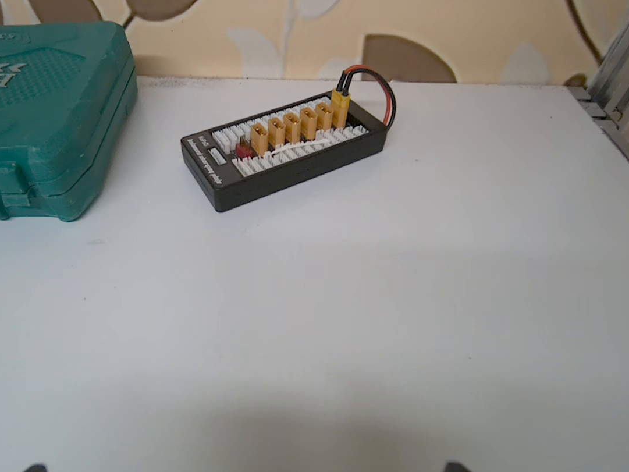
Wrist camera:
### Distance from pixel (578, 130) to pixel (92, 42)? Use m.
roughly 0.393 metres

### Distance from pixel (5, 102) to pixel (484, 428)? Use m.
roughly 0.318 metres

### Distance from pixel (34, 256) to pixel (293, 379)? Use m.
roughly 0.174 metres

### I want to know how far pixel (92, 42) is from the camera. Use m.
roughly 0.286 metres

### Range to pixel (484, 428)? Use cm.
roughly 18.5 centimetres

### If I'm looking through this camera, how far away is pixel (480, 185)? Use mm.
roughly 308 millimetres

